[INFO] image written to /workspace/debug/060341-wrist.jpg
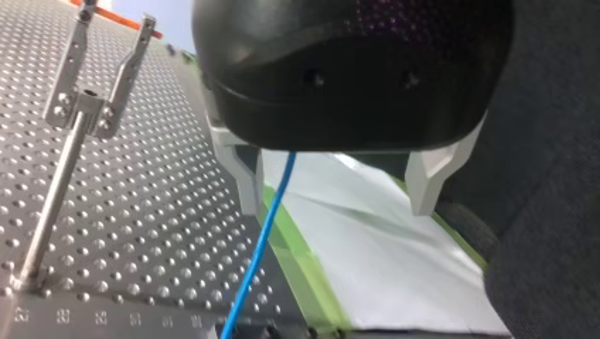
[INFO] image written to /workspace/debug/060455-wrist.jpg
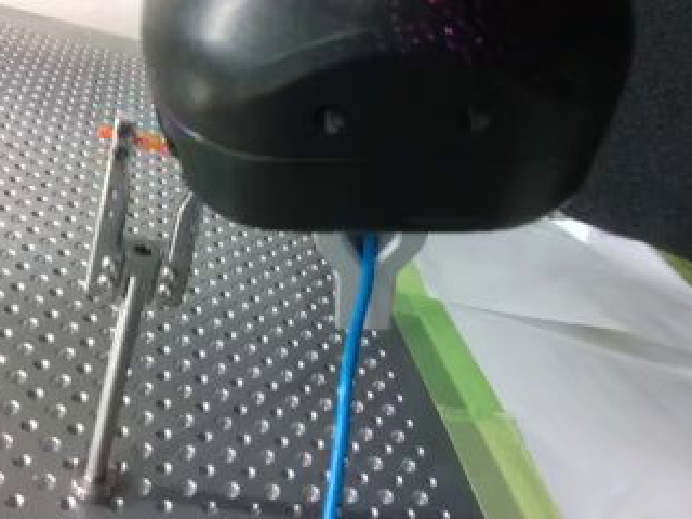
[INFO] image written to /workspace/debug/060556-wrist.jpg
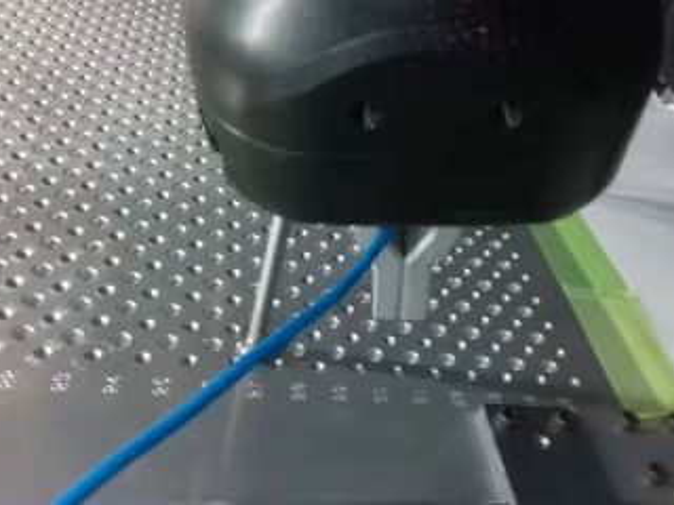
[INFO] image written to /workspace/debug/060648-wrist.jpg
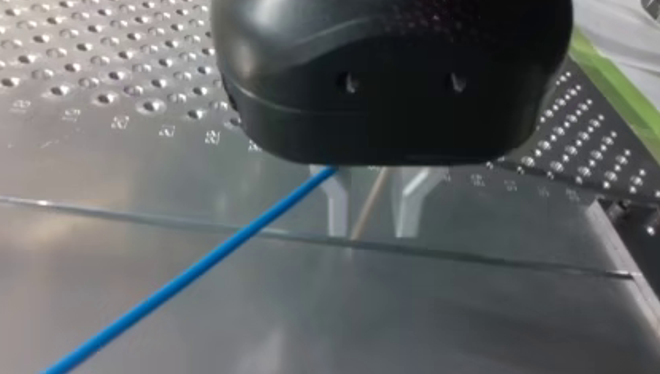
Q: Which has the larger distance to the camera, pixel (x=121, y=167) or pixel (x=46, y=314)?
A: pixel (x=121, y=167)
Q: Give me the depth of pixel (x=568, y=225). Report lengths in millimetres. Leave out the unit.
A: 252
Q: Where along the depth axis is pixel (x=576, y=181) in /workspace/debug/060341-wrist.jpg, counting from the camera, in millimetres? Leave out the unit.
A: 552
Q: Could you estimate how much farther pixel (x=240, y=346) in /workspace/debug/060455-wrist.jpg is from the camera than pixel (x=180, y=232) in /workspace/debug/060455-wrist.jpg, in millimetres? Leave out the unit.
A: 173
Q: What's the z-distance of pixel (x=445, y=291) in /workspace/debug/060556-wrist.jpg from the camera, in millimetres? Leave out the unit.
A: 370
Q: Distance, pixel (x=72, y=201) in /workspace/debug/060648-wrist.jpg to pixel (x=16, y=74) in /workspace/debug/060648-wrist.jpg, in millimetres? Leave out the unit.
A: 85
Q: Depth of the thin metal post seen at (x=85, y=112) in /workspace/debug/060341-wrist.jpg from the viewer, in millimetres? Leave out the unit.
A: 204
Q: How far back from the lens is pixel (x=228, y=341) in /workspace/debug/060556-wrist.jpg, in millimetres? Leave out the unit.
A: 303
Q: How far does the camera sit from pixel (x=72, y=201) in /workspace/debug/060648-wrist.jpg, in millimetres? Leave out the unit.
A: 181
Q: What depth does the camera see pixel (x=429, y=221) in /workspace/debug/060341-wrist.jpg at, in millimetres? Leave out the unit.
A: 758
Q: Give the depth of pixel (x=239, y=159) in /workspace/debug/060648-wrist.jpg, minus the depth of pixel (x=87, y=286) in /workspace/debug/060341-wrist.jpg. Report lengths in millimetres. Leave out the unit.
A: -44
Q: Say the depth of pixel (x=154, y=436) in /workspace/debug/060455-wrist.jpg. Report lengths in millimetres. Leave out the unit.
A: 309
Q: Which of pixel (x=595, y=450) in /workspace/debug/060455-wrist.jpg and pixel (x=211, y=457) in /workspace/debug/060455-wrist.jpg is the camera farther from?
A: pixel (x=595, y=450) in /workspace/debug/060455-wrist.jpg
